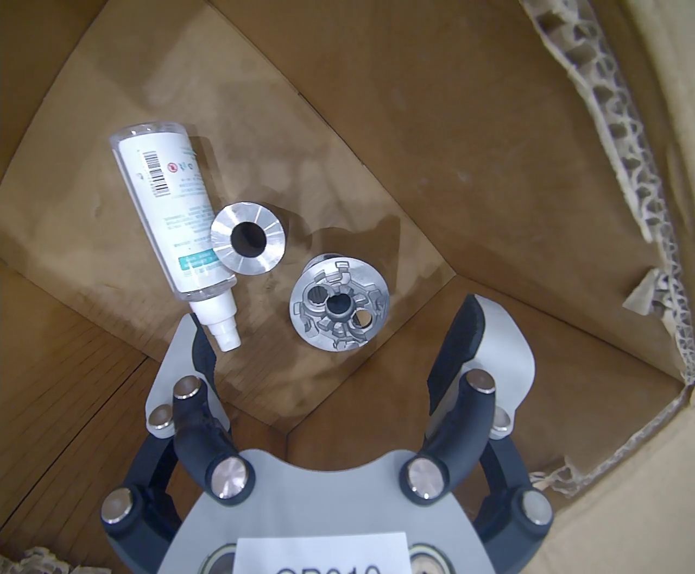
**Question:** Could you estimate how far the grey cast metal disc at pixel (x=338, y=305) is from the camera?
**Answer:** 15.7 centimeters

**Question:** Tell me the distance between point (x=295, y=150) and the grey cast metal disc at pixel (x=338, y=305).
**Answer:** 10.6 centimeters

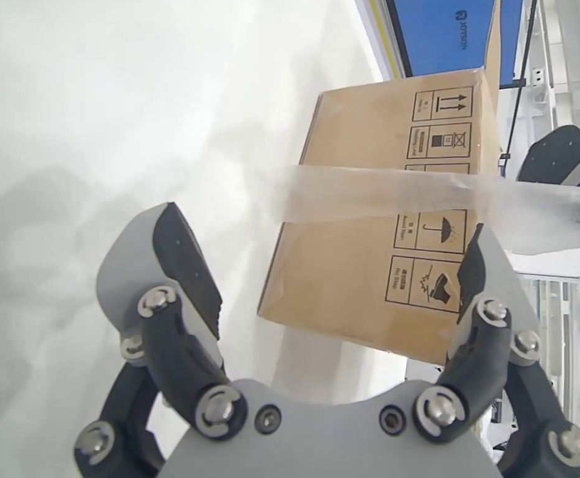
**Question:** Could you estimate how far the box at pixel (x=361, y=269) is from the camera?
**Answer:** 21.6 centimeters

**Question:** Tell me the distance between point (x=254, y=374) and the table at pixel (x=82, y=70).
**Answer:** 23.3 centimeters

